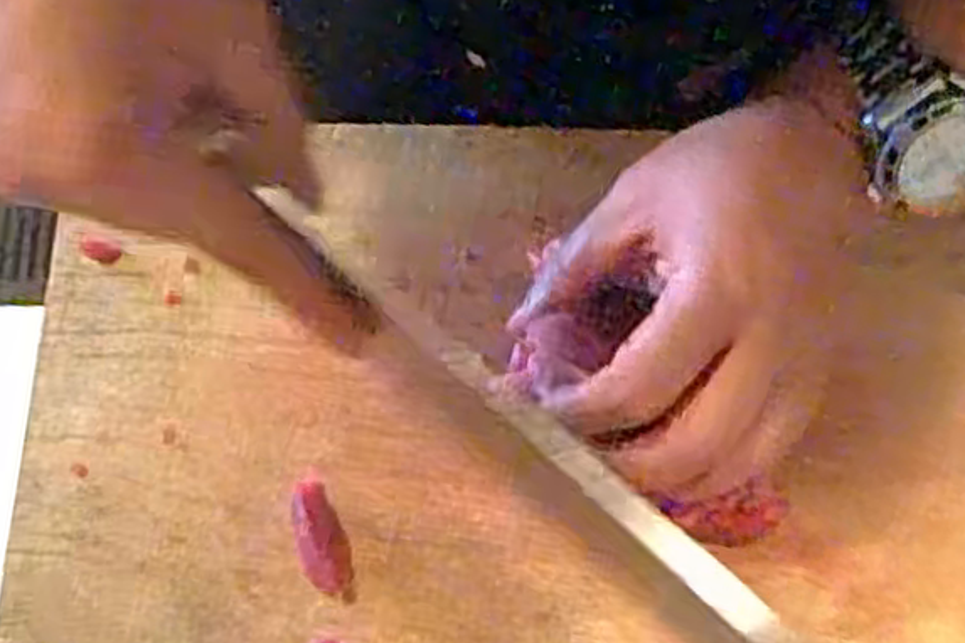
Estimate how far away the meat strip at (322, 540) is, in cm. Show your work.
Edges: (308, 478), (342, 602)
Actual size ~ 4.2 cm
Size in pixels = sqrt((342 - 308)**2 + (602 - 478)**2) = 129 px
Focal length ~ 1130 px
Distance = focal length * actual size / size in pixels = 1130 * 4.2 / 129 = 36.8 cm
